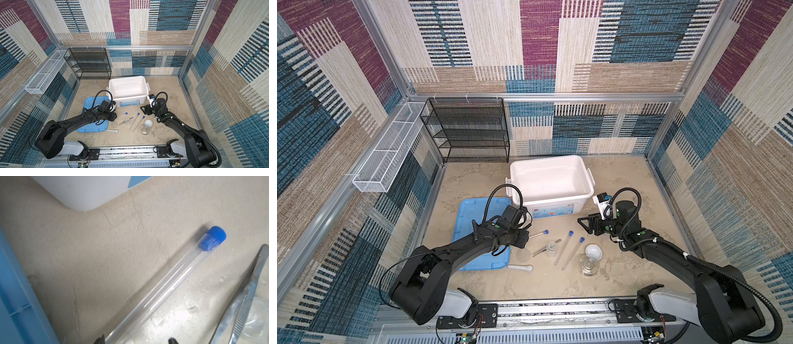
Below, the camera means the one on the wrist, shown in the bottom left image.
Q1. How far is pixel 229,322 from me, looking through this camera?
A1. The range from the camera to pixel 229,322 is 14.1 cm.

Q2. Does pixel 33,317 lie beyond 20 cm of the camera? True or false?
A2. False.

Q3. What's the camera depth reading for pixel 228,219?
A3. The camera sees pixel 228,219 at a depth of 14.3 cm.

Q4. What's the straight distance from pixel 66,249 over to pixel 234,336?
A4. The vector from pixel 66,249 to pixel 234,336 has a length of 17.8 cm.

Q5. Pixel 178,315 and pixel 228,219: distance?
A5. A string stretched from pixel 178,315 to pixel 228,219 would measure 10.2 cm.

